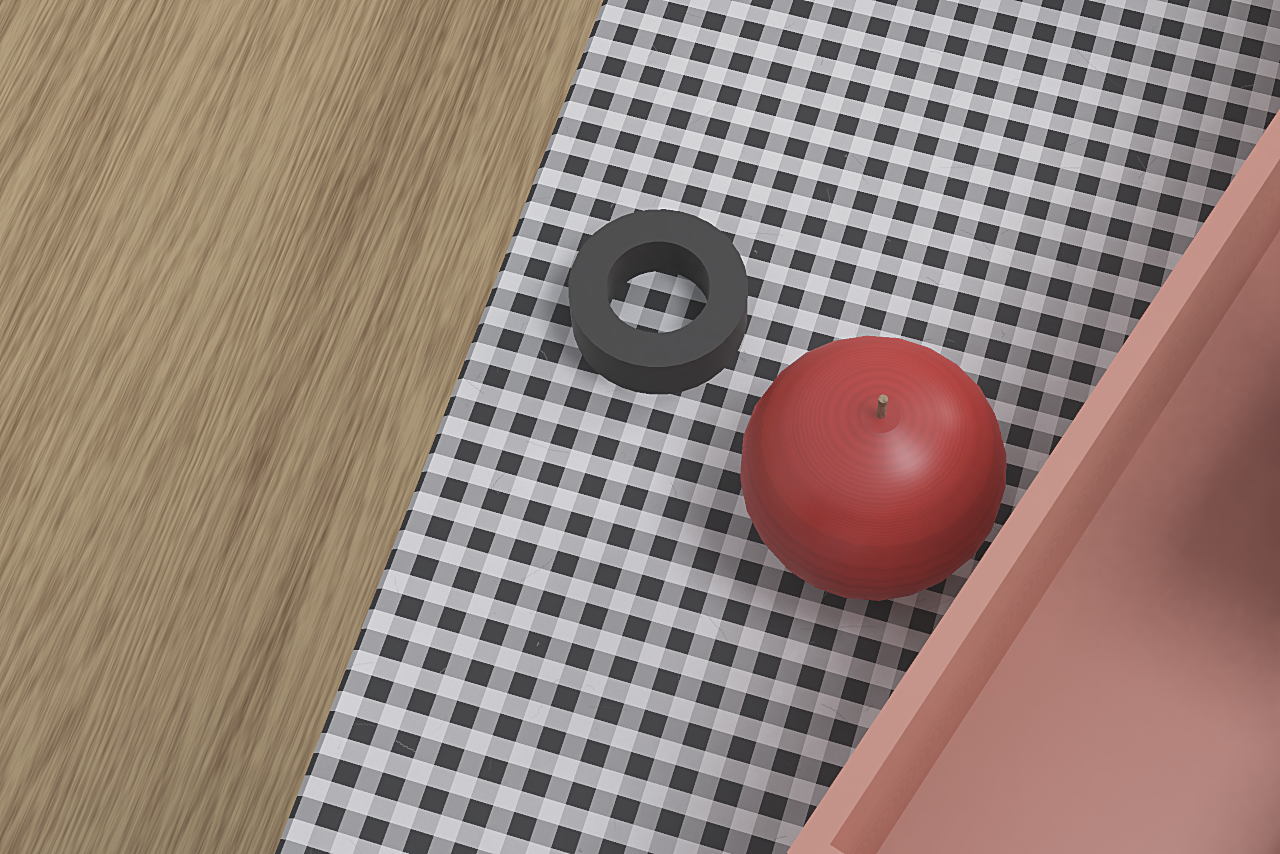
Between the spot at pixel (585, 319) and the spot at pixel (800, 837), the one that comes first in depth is the spot at pixel (800, 837).
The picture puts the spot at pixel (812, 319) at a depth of 0.731 m.
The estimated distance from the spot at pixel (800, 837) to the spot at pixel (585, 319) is 0.222 m.
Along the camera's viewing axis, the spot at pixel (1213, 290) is 0.646 m out.
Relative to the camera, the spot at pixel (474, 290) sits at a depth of 1.427 m.
